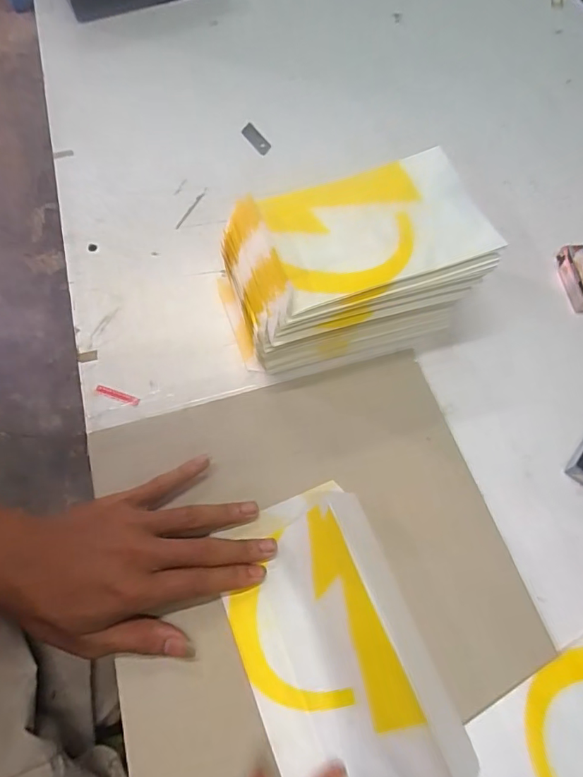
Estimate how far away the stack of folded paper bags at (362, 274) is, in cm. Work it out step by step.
Endpoints: (225, 305), (499, 234)
Actual span ≈ 24.3 cm
Apparent span = sqrt((499 - 225)^2 + (305 - 234)^2) = 283 px
Focal length ≈ 490 px
Depth = focal length * actual span / apparent span = 490 * 24.3 / 283 = 42.1 cm
